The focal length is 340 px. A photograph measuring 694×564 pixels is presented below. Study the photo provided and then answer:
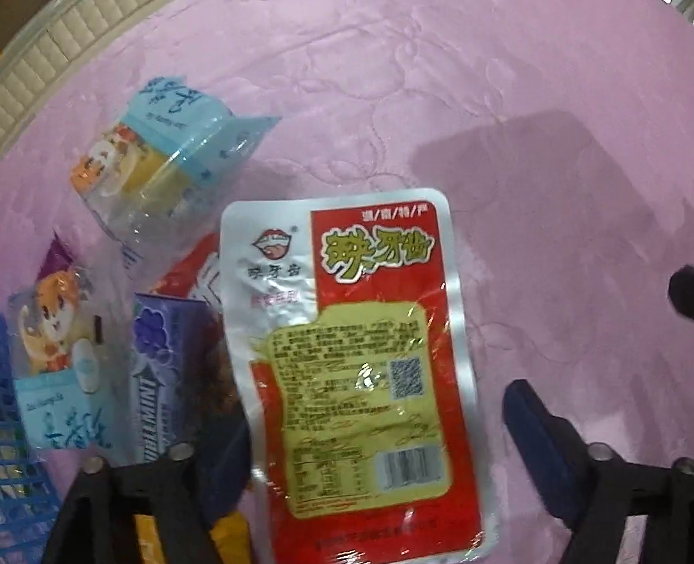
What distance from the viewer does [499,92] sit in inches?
5.11

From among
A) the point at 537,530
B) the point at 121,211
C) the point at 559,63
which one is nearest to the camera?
the point at 537,530

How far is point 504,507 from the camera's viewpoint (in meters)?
0.088

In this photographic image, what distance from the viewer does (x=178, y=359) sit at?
0.097 metres

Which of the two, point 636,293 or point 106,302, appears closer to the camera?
point 636,293

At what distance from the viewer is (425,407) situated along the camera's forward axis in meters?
0.094

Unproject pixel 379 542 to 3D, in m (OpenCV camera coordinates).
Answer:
(0.007, 0.076, 0.079)

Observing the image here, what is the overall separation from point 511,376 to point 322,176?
99 mm

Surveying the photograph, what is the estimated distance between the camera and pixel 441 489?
0.281ft

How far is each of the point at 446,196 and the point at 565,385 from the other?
8.1 centimetres

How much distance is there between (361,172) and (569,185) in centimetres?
8.5

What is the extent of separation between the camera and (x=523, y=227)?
0.112 metres

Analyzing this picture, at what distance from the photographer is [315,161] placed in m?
0.128

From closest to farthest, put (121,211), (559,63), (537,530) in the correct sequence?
(537,530), (121,211), (559,63)

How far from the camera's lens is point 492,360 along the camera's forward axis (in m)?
0.102

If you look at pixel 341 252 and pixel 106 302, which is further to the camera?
pixel 106 302

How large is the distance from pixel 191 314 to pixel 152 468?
0.164ft

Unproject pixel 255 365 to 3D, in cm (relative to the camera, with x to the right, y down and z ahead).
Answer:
(-2.7, 2.4, 9.5)

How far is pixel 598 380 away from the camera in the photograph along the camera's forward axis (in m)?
0.094

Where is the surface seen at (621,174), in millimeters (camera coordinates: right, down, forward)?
(124, -51, 113)

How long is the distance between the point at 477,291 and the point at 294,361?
0.063 metres

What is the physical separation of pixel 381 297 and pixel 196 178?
0.277ft
